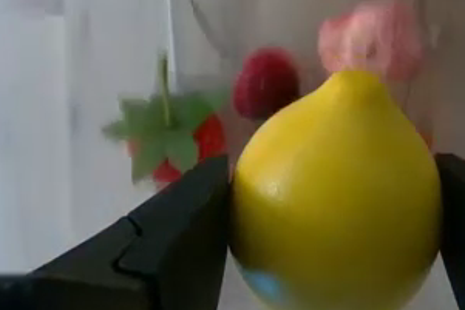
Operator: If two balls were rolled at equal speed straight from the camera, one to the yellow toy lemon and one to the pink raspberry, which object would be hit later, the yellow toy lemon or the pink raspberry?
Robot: the pink raspberry
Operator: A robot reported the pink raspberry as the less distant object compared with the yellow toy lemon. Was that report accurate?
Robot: no
